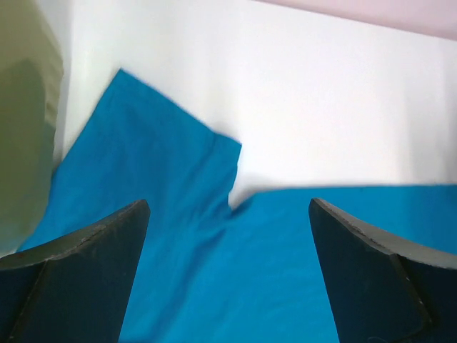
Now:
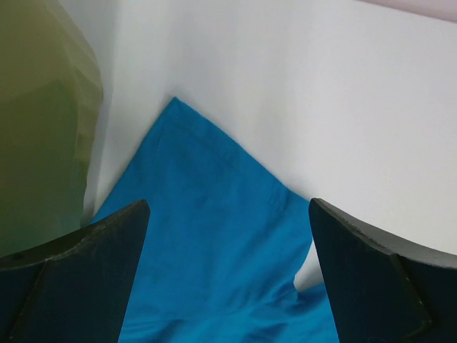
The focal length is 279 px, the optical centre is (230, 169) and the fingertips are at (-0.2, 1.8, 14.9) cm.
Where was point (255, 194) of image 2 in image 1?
[190, 136]
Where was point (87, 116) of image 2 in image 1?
[52, 89]
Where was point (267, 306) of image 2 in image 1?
[208, 219]
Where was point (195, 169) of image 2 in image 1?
[141, 121]
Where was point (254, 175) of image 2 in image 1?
[187, 122]
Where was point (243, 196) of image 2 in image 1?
[180, 138]
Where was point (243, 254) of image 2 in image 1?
[184, 181]
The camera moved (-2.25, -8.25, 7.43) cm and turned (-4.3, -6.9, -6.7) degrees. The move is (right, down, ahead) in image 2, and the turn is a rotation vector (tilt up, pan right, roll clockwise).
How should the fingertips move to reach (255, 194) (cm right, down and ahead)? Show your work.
In image 1: (190, 136)
Lens distortion: small
Without the rotation = (190, 136) rotated by (4.3, 6.9, 6.7) degrees = (229, 112)
Disparity in y = 112 - 194 = -82 px
Pixels from centre = 112 - 169 = -57 px
Depth = (focal length * move down - pixels from centre * move ahead) / disparity = (279 * (-8.25) - (-57) * 7.43) / (-82) = (-2301.75 - (-423.51)) / (-82) = -1878.24 / (-82) = 22.9 cm
Right of the camera = (x - centre x) * depth / focal length = (255 - 230) * 22.9 / 279 = 2.1 cm
Down from the camera = (y - centre y) * depth / focal length = (194 - 169) * 22.9 / 279 = 2.1 cm
Offset = (right, down, depth) - fingertips = (2.1, 2.1, 22.9) - (-0.2, 1.8, 14.9) = (2.3, 0.3, 8.0) cm
If I closed now, would that point be between the fingertips? no
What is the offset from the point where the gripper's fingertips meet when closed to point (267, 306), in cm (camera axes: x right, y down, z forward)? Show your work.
In image 1: (208, 219)
Lens distortion: small
Without the rotation = (208, 219) rotated by (4.3, 6.9, 6.7) degrees = (237, 197)
Disparity in y = 197 - 306 = -109 px
Pixels from centre = 197 - 169 = 28 px
Depth = (focal length * move down - pixels from centre * move ahead) / disparity = (279 * (-8.25) - 28 * 7.43) / (-109) = (-2301.75 - 208.04) / (-109) = -2509.79 / (-109) = 23.0 cm
Right of the camera = (x - centre x) * depth / focal length = (267 - 230) * 23.0 / 279 = 3.1 cm
Down from the camera = (y - centre y) * depth / focal length = (306 - 169) * 23.0 / 279 = 11.3 cm
Offset = (right, down, depth) - fingertips = (3.1, 11.3, 23.0) - (-0.2, 1.8, 14.9) = (3.3, 9.5, 8.1) cm
If I closed now, would that point be between the fingertips? no
